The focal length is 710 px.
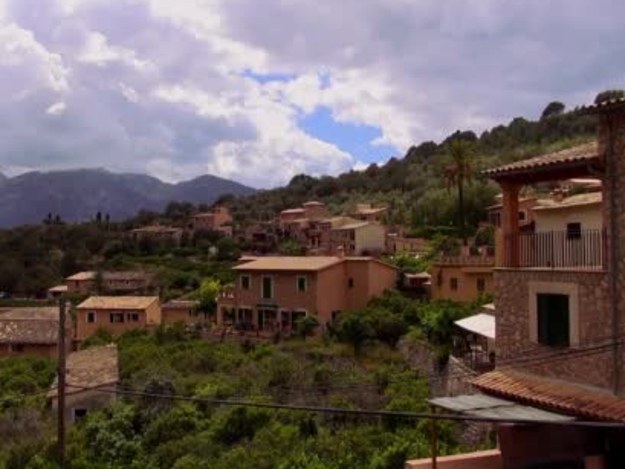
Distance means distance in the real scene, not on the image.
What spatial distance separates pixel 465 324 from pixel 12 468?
1528cm

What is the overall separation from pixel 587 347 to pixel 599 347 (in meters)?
0.30

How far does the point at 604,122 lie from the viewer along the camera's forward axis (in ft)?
42.5

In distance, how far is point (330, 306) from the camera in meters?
42.7

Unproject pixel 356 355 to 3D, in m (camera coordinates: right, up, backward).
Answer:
(2.05, -5.65, -33.71)

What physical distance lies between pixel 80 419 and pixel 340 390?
10462 mm

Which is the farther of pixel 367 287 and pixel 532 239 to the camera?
pixel 367 287

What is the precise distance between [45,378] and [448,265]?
2277 cm

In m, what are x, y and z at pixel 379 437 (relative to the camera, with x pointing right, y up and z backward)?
(1.83, -5.59, -19.87)

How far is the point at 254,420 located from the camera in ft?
75.3

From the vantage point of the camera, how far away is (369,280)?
1719 inches

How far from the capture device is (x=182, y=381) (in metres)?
29.4

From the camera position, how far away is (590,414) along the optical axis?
12.1 meters

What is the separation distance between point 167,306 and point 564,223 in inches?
1508

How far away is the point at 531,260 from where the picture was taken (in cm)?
1527

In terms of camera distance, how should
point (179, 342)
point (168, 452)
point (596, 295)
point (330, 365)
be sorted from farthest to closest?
point (179, 342)
point (330, 365)
point (168, 452)
point (596, 295)

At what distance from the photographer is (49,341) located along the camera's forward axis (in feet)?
152

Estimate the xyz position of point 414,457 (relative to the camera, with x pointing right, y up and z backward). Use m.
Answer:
(2.40, -5.26, -17.11)

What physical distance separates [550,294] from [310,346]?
23.2 metres

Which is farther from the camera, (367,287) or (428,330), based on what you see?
(367,287)

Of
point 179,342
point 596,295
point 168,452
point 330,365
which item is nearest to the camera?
point 596,295

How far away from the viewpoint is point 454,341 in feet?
96.1

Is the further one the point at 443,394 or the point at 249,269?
the point at 249,269
